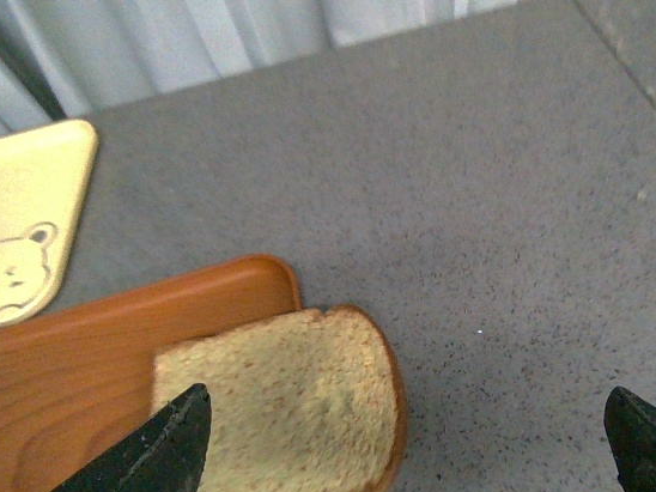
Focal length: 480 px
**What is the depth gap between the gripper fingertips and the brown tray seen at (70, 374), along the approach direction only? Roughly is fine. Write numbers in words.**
seventeen centimetres

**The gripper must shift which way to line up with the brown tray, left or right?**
left

